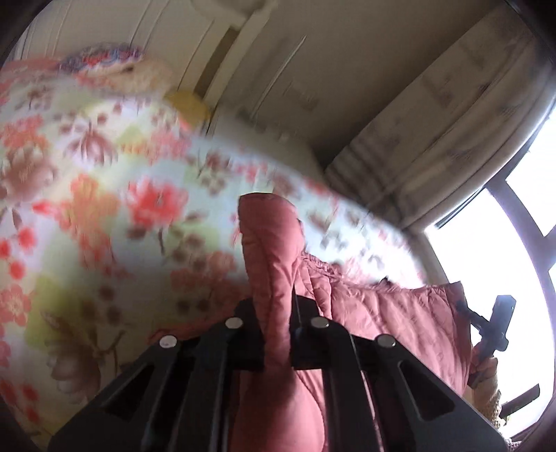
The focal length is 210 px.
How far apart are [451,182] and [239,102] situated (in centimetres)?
93.9

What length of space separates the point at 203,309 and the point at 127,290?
7.0 cm

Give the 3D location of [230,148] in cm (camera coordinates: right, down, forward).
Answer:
(-8.2, -14.2, 35.5)

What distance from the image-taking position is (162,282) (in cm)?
16.6

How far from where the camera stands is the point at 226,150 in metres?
0.34

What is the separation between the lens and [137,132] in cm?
22.0

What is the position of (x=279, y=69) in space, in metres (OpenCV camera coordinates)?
(0.012, -0.687, 0.736)

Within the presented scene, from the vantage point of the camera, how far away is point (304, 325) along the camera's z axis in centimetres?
8.3

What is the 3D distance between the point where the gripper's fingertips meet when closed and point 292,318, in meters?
0.04

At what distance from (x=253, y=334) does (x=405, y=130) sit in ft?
3.25

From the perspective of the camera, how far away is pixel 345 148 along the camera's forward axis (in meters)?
0.91

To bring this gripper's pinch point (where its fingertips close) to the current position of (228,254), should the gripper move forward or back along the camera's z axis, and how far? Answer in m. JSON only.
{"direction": "forward", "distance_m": 0.096}

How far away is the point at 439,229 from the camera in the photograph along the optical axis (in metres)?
0.95

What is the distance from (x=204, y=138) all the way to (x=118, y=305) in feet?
0.98

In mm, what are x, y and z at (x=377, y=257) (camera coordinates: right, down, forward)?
(218, 62, 426)

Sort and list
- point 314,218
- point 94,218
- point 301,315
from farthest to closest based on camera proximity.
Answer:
point 314,218
point 94,218
point 301,315

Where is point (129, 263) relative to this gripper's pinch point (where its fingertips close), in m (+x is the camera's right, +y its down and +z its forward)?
(-0.130, -0.004, 0.024)

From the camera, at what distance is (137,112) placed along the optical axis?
0.22 m

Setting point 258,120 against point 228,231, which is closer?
point 228,231

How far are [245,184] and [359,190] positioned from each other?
74.3 centimetres

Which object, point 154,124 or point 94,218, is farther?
point 154,124

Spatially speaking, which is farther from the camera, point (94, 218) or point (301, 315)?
point (94, 218)

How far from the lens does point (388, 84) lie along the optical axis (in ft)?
2.76

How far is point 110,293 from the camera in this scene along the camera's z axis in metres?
0.13

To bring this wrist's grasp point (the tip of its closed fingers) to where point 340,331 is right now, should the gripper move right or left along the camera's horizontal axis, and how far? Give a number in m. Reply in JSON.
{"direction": "right", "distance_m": 0.025}

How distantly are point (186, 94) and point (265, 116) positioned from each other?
15.83 inches

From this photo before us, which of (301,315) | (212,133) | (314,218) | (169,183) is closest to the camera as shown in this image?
(301,315)
